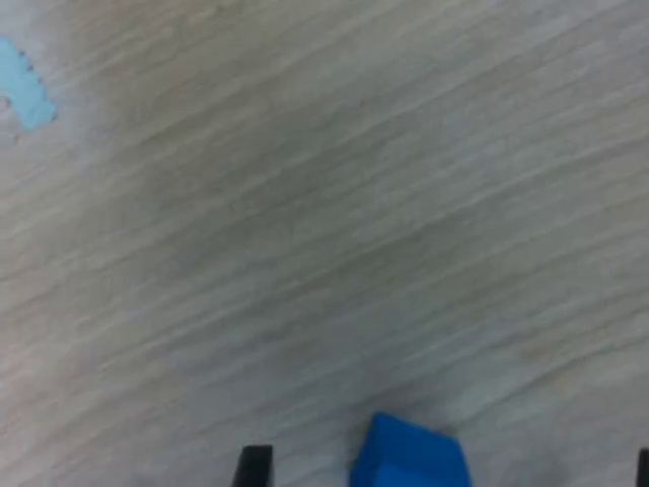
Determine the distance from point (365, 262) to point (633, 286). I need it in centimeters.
7.1

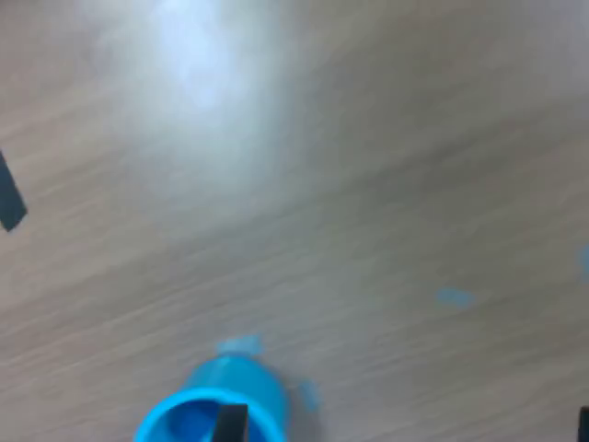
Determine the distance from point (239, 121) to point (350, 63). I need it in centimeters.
8.5

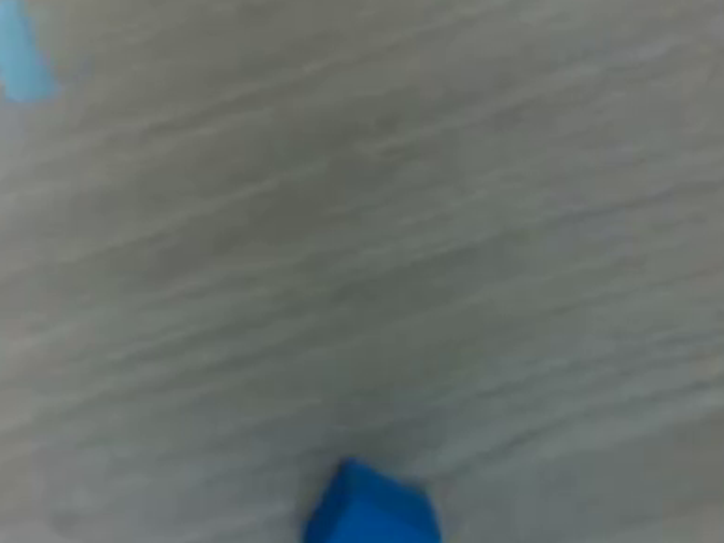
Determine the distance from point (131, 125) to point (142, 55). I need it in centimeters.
1.7

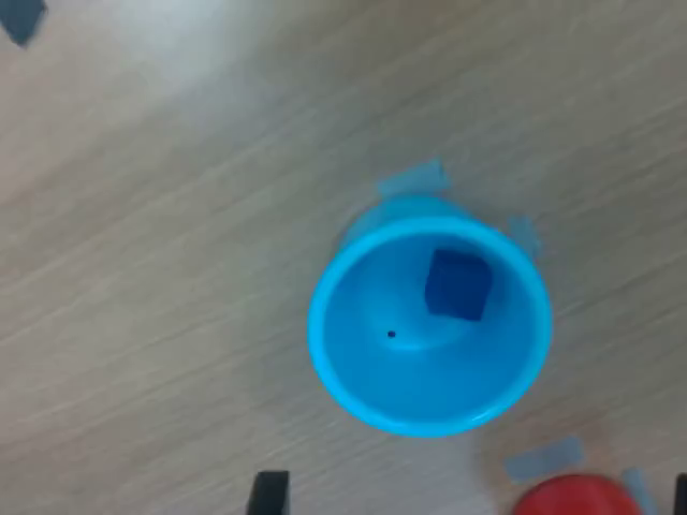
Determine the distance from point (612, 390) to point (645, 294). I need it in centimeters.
5.7

